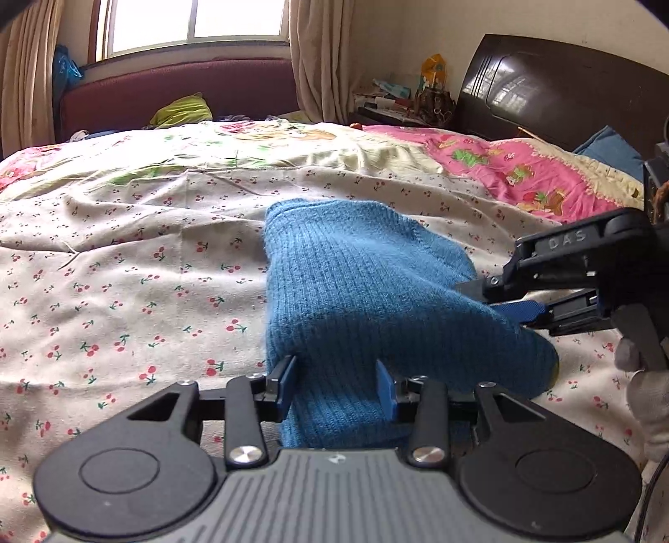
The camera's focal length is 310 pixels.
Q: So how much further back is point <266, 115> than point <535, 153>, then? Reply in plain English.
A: I'd say 1.07 metres.
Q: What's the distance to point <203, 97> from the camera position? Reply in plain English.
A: It's roughly 1.49 metres from the lens.
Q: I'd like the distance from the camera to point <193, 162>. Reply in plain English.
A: Estimated at 0.46 metres.
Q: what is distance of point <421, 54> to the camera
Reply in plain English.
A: Roughly 1.46 metres.
